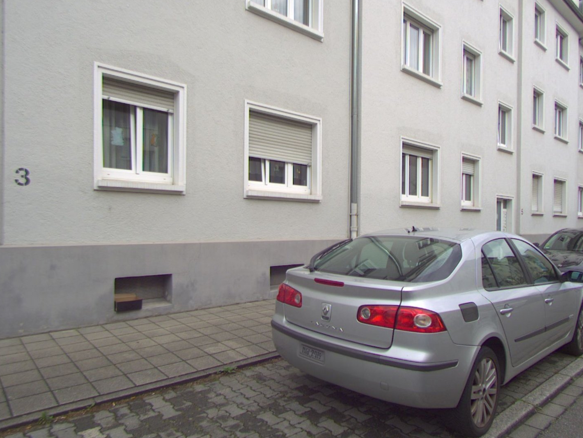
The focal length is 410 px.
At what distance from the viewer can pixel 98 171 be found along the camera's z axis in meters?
5.40

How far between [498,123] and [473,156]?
7.54ft

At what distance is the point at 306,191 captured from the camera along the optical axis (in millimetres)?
8122

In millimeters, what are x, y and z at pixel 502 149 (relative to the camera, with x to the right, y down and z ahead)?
(7002, -2225, 13614)

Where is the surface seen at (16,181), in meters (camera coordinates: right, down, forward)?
(-3.23, -0.42, 4.76)

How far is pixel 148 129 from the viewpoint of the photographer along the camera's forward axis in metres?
6.25

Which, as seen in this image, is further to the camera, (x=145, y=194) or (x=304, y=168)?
(x=304, y=168)

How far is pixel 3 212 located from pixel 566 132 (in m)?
20.6

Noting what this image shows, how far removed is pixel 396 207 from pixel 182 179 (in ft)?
17.3

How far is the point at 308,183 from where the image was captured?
819cm

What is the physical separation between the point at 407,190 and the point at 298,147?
3593mm

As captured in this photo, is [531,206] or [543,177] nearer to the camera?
[531,206]

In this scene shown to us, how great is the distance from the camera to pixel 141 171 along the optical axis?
19.6ft

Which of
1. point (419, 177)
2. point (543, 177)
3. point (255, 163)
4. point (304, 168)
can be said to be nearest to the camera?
point (255, 163)

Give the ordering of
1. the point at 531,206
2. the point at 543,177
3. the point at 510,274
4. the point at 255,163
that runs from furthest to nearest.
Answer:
the point at 543,177 > the point at 531,206 > the point at 255,163 > the point at 510,274

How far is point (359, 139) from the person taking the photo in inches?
341

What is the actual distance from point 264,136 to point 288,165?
0.76 m

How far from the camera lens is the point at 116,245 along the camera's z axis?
17.8ft

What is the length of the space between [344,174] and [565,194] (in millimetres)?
14343

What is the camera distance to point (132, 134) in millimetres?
5960

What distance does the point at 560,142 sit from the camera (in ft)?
56.0

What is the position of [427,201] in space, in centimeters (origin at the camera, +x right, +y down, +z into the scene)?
(339, -41, 1018)

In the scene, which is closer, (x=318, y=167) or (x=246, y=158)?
(x=246, y=158)
